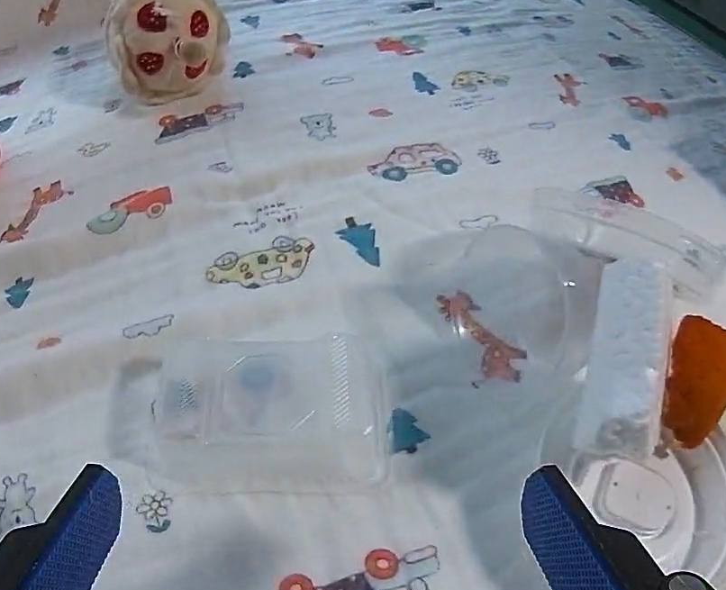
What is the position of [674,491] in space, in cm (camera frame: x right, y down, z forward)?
(12.3, 7.4, 18.3)

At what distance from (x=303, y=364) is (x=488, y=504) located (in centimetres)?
8.9

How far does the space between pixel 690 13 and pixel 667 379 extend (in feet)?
2.084

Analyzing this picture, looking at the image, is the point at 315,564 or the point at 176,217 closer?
the point at 315,564

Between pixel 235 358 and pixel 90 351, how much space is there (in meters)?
0.063

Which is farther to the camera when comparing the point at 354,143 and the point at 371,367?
the point at 354,143

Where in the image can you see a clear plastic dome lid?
(485, 325)

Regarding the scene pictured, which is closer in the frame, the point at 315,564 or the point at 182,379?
the point at 315,564

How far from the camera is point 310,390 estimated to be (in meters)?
0.210

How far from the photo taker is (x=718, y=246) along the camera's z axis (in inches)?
11.25

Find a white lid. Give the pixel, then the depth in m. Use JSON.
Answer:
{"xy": [675, 514], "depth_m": 0.178}

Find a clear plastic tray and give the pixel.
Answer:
[269, 415]

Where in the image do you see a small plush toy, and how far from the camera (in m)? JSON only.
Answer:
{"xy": [166, 37], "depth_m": 0.293}

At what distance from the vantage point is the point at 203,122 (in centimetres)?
32.2

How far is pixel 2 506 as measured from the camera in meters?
0.164

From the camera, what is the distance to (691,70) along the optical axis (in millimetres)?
455

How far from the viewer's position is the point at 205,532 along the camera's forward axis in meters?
0.170

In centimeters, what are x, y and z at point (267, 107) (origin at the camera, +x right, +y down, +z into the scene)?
(-5.9, -11.9, 33.5)

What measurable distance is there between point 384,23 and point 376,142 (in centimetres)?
18.7

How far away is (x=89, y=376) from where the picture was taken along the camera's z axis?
20.4cm

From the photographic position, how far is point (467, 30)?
1.444 feet
